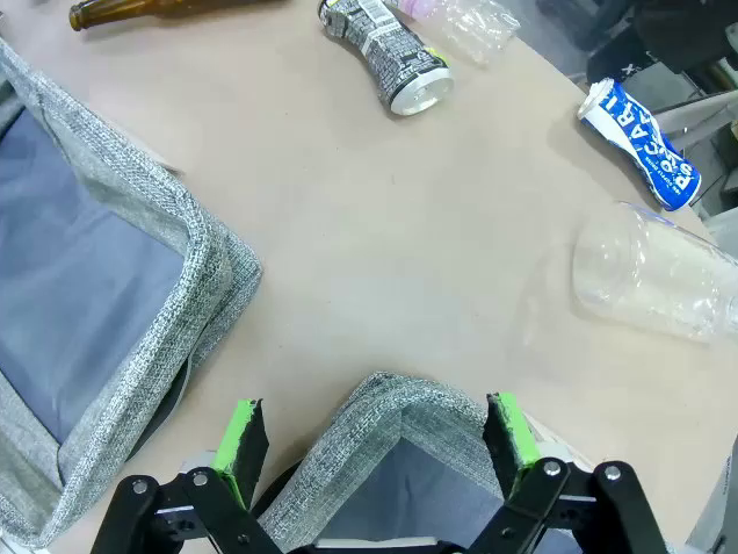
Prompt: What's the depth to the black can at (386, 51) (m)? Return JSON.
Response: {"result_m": 0.262}

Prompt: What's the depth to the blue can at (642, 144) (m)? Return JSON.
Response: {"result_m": 0.297}

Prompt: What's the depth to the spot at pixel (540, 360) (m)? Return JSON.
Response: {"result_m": 0.284}

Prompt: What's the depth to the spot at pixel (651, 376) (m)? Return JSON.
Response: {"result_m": 0.298}

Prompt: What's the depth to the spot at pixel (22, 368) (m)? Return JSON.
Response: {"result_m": 0.219}

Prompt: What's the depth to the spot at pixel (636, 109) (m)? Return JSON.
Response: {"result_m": 0.291}

